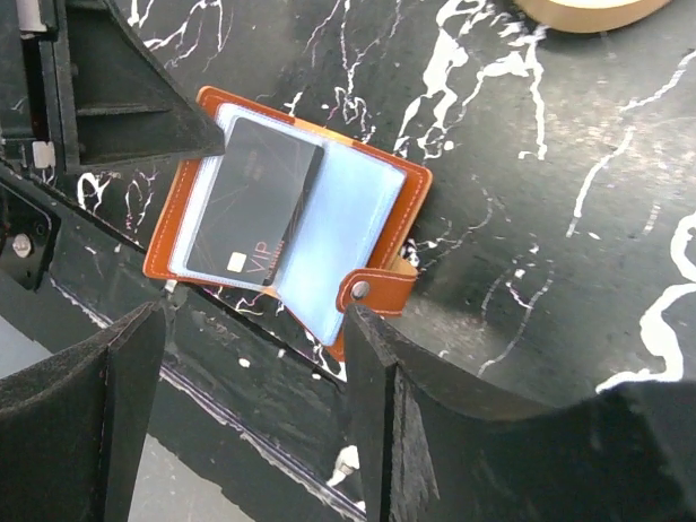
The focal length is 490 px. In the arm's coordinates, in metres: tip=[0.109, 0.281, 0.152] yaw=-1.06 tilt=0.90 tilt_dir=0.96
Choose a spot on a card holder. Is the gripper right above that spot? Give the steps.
Card holder: at (376, 285)
Where the gripper would land: (343, 279)
Error right in the picture ≈ 0.012 m
Error up in the picture ≈ -0.003 m
Picture right, in the arm's axes = (cos(yaw), sin(yaw)) = (cos(-1.06), sin(-1.06)) = (0.489, -0.872)
Picture up, in the arm's axes = (-sin(yaw), cos(yaw)) = (0.872, 0.489)
Move = error right × picture right + error up × picture up = 0.012 × (0.489, -0.872) + (-0.003) × (0.872, 0.489) = (0.003, -0.012) m
Target = tip + move = (0.109, 0.281) + (0.003, -0.012) = (0.112, 0.269) m
Length of the move = √(0.003² + (-0.012)²) = 0.012 m
Lined up (within 0.02 m)? 0.012 < 0.02, so yes
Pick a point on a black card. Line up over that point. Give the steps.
Black card: at (270, 197)
Where the gripper would land: (343, 279)
Error right in the picture ≈ -0.037 m
Error up in the picture ≈ 0.038 m
Picture right, in the arm's axes = (cos(yaw), sin(yaw)) = (cos(-1.06), sin(-1.06)) = (0.489, -0.872)
Picture up, in the arm's axes = (-sin(yaw), cos(yaw)) = (0.872, 0.489)
Move = error right × picture right + error up × picture up = -0.037 × (0.489, -0.872) + 0.038 × (0.872, 0.489) = (0.015, 0.051) m
Target = tip + move = (0.109, 0.281) + (0.015, 0.051) = (0.124, 0.332) m
Length of the move = √(0.015² + 0.051²) = 0.053 m
Lined up already (within 0.02 m)? 0.053 ≥ 0.02, so no
